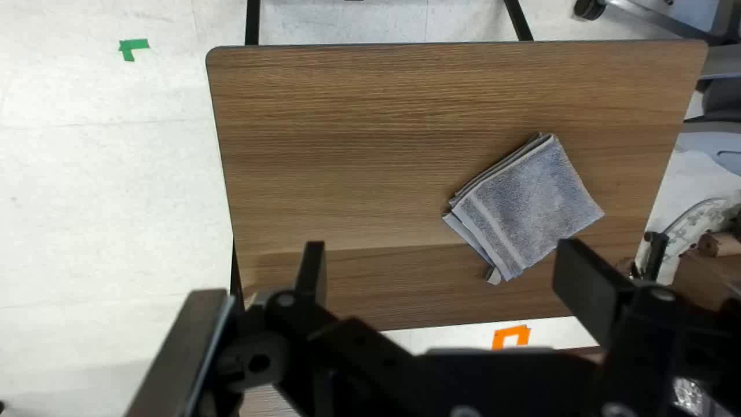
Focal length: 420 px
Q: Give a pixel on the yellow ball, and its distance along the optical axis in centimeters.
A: I'd need a view that shows the yellow ball, and this one doesn't.
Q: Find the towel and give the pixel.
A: (529, 208)
